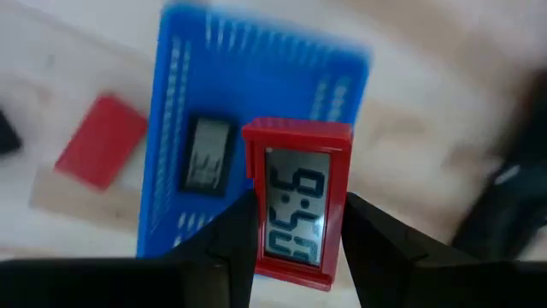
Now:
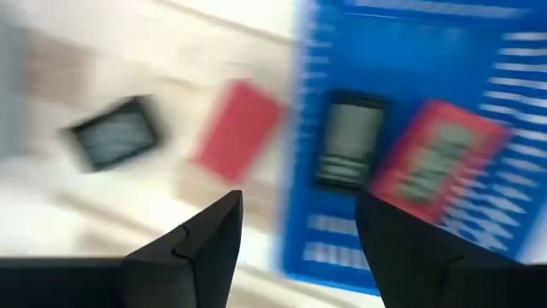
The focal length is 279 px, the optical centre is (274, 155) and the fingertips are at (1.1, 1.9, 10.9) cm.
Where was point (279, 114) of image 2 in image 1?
[145, 125]
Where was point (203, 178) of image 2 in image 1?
[68, 185]
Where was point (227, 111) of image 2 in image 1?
[94, 121]
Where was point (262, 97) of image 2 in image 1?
[128, 110]
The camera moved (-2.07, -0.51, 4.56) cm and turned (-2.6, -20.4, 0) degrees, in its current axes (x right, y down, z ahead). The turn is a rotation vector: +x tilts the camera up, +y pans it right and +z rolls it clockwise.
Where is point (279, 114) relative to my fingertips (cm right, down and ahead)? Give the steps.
In image 1: (145, 125)
Lens distortion: small
With the camera's turn undone = (145, 125) rotated by (2.6, 20.4, 0) degrees = (252, 115)
Disparity in x = 252 - 279 = -27 px
Pixels from centre = 252 - 274 = -22 px
Depth = (focal length · move right - pixels from centre · move ahead) / disparity = (279 · (-2.07) - (-22) · 4.56) / (-27) = (-577.53 - (-100.32)) / (-27) = -477.21 / (-27) = 17.7 cm
Right of the camera = (x - centre x) · depth / focal length = (279 - 274) · 17.7 / 279 = 0.3 cm
Down from the camera = (y - centre y) · depth / focal length = (114 - 155) · 17.7 / 279 = -2.6 cm
From the fingertips = (right, down, depth) - fingertips = (0.3, -2.6, 17.7) - (1.1, 1.9, 10.9) = (-0.8, -4.5, 6.8) cm
If I closed now, would that point be between the fingertips? no
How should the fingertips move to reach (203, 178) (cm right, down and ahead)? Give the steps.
In image 1: (68, 185)
Lens distortion: small, but the parallax is too slight for a reliable depth
Estimated depth ≈ 20.2 cm
Right of the camera = (x - centre x) · depth / focal length = (203 - 274) · 20.2 / 279 = -5.1 cm
Down from the camera = (y - centre y) · depth / focal length = (178 - 155) · 20.2 / 279 = 1.7 cm
From the fingertips = (right, down, depth) - fingertips = (-5.1, 1.7, 20.2) - (1.1, 1.9, 10.9) = (-6.2, -0.2, 9.3) cm
If I closed now, would that point be between the fingertips? no
